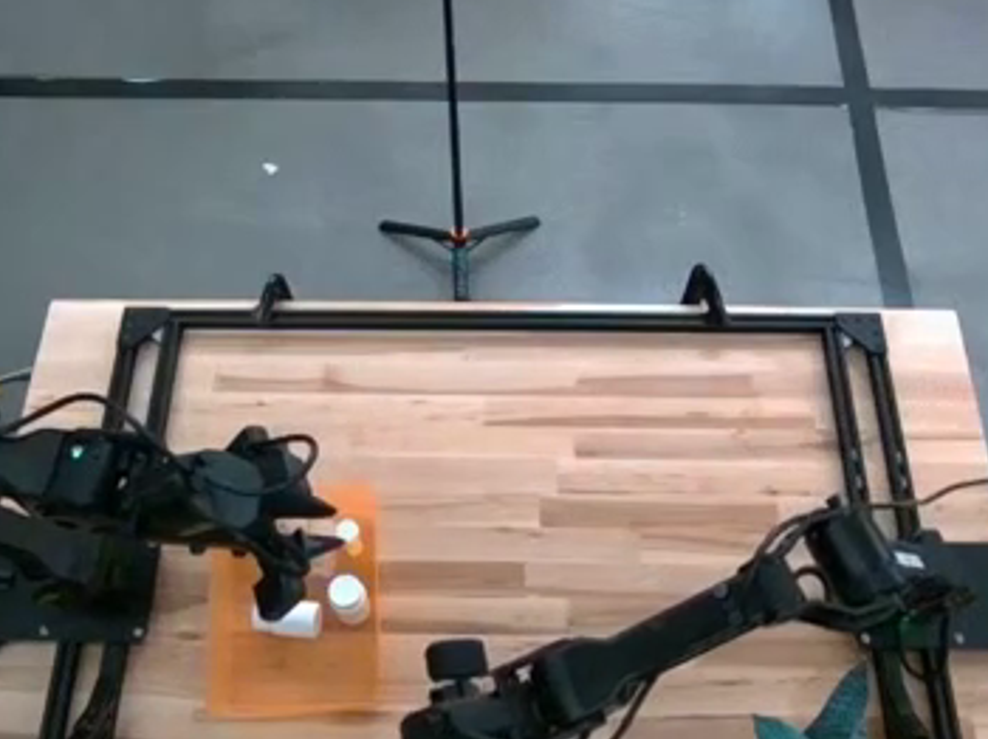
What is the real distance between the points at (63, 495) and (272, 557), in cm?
18.9
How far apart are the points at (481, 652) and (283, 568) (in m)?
0.235
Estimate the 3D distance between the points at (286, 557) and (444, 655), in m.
0.195
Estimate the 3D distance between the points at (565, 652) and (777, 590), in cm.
17.5
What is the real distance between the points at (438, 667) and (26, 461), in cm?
41.2
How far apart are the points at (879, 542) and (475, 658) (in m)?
0.394
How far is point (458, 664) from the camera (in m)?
0.881
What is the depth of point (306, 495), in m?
0.767
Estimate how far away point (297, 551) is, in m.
0.802
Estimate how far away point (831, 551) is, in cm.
70.6
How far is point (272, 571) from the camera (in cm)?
77.3
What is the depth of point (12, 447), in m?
0.692
